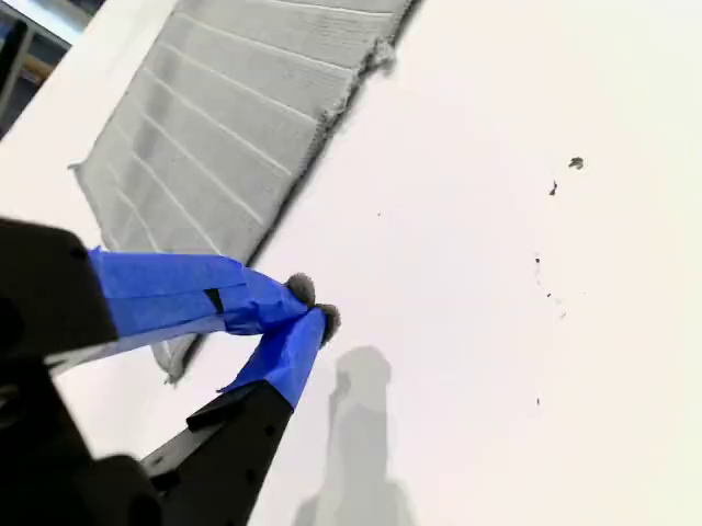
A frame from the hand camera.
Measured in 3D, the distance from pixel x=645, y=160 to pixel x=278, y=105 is 7.4 inches.
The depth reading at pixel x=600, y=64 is 6.1 inches.
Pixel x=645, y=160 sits 5.3 inches from the camera.
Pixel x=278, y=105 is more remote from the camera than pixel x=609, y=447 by 5.9 inches.
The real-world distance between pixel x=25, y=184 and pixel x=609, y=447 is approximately 24.0 inches.
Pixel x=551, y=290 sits 5.4 inches from the camera.
